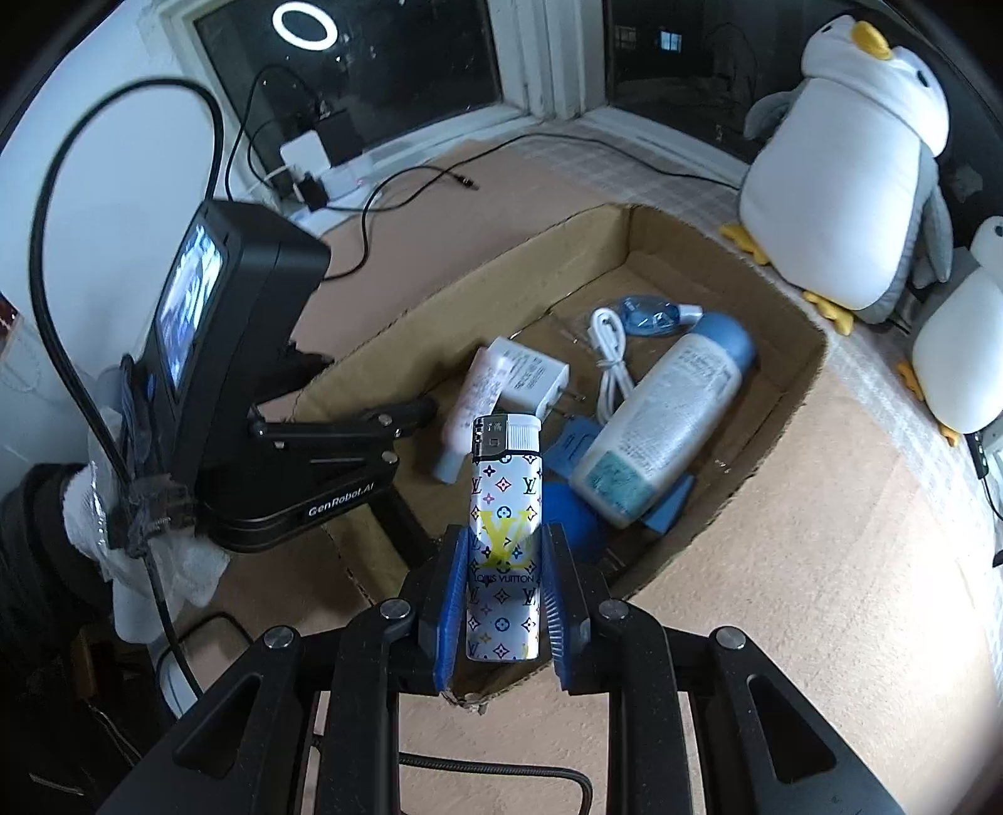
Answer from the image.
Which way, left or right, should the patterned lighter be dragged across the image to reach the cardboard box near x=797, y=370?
right

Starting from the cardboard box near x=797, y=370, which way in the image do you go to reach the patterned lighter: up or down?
down

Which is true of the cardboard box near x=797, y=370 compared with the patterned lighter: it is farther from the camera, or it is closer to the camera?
farther

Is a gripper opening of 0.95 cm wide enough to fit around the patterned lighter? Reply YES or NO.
NO

